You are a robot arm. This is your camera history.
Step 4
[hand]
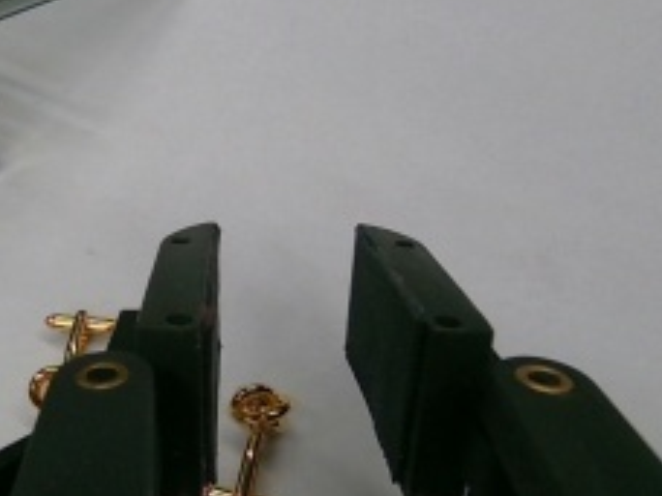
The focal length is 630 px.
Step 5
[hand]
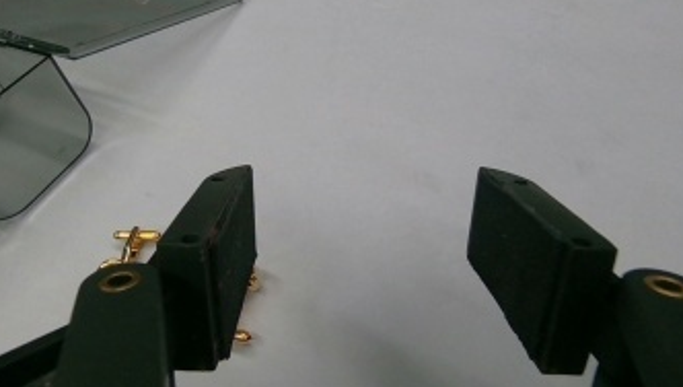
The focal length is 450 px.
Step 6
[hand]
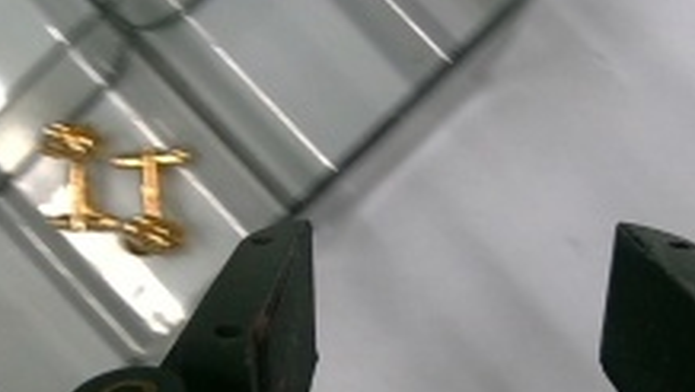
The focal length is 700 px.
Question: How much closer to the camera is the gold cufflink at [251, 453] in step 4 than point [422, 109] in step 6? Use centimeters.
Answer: 4.1 cm.

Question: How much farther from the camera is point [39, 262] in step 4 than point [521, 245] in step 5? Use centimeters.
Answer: 6.9 cm.

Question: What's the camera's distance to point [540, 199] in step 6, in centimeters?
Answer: Approx. 16.2 cm.

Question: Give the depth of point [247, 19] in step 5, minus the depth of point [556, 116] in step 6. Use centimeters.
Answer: 8.9 cm.

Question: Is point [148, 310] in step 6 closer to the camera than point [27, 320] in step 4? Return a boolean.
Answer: False

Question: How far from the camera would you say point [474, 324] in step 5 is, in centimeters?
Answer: Approx. 13.7 cm.

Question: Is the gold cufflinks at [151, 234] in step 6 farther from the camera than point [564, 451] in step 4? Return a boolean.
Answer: True

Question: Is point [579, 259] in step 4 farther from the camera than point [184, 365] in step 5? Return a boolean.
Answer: True

